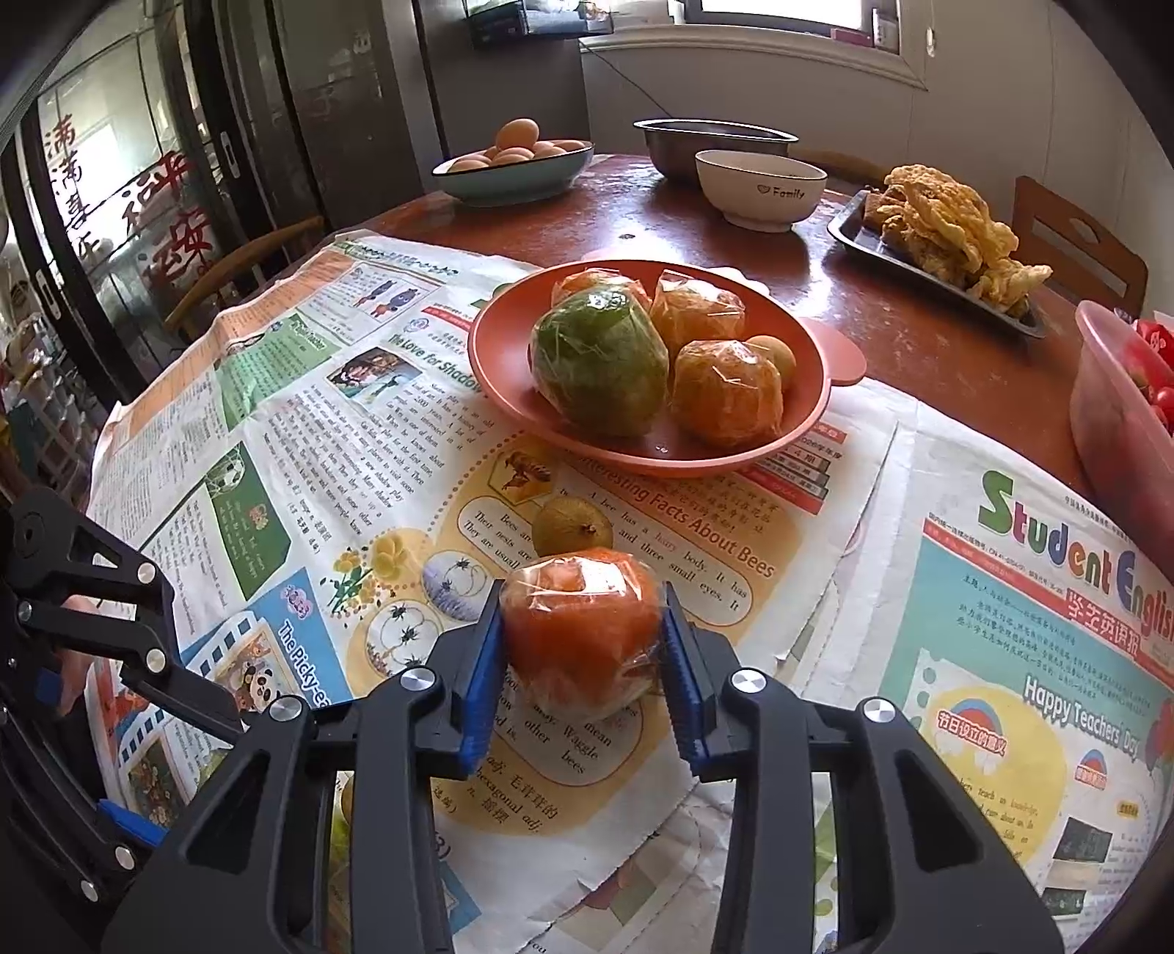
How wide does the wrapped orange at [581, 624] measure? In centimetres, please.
3.5 centimetres, roughly.
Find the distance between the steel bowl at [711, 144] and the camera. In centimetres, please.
It's roughly 33.3 centimetres from the lens.
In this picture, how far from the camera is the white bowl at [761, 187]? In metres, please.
That's 0.263 metres.
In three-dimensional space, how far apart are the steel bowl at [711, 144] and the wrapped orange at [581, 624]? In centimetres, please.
Looks like 45.3 centimetres.
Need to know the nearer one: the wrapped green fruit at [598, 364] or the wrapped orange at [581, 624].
That would be the wrapped orange.
